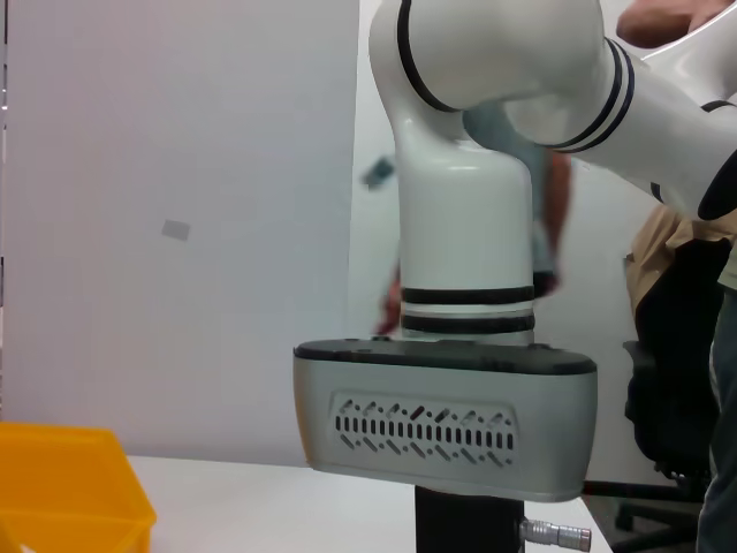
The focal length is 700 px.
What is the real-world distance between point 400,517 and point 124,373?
0.371m

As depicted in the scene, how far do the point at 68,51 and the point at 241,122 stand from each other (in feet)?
0.678

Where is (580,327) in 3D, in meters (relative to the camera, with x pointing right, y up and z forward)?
(0.831, -0.184, 2.661)

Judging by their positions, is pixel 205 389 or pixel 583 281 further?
pixel 583 281

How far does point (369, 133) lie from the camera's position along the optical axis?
2572 mm

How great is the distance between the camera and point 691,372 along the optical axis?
2.267m

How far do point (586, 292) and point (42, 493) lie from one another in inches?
94.40

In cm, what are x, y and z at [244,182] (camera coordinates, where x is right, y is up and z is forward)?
(-13.3, 11.0, 80.1)

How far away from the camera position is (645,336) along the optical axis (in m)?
2.480

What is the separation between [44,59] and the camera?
793 millimetres

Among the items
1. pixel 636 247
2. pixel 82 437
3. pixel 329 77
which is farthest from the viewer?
pixel 636 247

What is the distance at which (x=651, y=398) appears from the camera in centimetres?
236.7

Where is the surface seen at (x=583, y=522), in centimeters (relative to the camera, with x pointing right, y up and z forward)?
(21.0, -23.0, 66.9)

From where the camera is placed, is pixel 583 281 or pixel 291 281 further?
pixel 583 281

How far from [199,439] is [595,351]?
2140 millimetres

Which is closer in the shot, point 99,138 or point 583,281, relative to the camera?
point 99,138

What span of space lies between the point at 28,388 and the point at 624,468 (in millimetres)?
2448

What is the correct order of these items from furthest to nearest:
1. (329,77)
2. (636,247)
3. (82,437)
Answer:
(636,247) > (329,77) > (82,437)

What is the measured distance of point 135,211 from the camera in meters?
0.808

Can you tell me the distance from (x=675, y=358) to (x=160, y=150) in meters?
2.027

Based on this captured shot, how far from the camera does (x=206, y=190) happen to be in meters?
0.804

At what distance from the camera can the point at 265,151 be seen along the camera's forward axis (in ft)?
2.616

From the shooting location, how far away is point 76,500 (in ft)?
1.620
